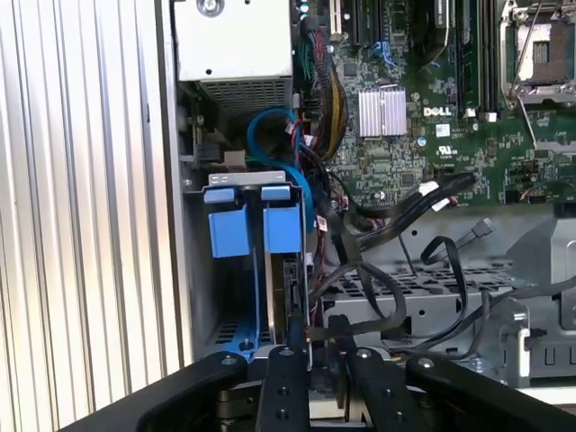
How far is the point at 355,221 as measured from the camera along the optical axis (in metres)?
0.342

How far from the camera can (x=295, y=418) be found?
0.257ft

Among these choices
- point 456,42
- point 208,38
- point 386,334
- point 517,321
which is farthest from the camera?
point 456,42

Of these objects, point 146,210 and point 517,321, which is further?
point 146,210

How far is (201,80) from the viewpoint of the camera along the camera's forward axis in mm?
193

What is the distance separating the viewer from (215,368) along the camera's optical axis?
10.4cm

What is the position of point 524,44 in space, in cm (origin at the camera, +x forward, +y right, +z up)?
(33.0, 22.1, 16.5)

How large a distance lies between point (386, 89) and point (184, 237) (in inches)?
9.37

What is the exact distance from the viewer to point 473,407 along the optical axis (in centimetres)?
8.7

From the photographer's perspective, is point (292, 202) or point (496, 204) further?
point (496, 204)

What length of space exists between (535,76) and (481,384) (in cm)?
35.2

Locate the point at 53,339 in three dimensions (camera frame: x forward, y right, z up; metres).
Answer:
(0.373, -0.250, -0.127)

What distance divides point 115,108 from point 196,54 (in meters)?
0.214

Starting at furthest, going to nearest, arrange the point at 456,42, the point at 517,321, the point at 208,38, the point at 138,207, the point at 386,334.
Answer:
1. the point at 138,207
2. the point at 456,42
3. the point at 386,334
4. the point at 517,321
5. the point at 208,38

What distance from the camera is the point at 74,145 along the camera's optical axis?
362mm

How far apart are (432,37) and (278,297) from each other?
9.10 inches

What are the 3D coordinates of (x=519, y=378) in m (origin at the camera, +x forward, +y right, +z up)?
(0.211, 0.139, -0.095)

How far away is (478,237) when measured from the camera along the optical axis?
341mm

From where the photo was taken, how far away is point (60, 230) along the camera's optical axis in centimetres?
36.6

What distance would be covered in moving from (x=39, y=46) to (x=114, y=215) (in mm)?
186

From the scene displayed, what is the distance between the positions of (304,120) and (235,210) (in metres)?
0.152

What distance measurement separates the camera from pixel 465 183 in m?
0.336

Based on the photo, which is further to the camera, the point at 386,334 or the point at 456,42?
the point at 456,42
